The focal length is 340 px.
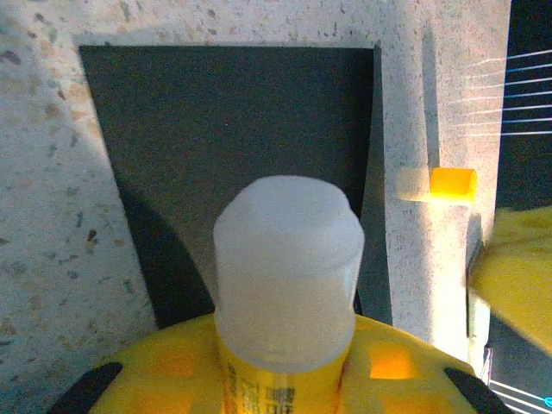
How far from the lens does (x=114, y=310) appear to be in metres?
0.073

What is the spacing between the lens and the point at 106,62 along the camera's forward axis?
0.067 meters

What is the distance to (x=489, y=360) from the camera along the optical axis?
571 mm

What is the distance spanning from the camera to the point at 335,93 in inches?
5.12

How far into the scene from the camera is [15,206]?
5.8cm

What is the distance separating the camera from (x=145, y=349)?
0.070m

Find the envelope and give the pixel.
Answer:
[234, 139]

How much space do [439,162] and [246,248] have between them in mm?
241

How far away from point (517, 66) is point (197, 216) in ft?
1.932

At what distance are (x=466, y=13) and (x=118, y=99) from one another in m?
0.305

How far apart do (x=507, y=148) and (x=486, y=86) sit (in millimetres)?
206

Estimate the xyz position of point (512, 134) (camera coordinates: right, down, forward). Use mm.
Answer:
(361, -109, 506)

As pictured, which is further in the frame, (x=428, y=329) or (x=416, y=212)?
(x=428, y=329)

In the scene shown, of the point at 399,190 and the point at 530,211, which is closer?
the point at 530,211

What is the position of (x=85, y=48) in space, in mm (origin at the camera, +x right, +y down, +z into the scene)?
(-36, -30, 63)

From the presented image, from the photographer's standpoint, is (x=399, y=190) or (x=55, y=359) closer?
(x=55, y=359)

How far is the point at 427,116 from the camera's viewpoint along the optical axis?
21.7 cm

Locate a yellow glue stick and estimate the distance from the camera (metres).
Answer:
[289, 260], 0.045 metres

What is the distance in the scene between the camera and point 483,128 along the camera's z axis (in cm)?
36.3
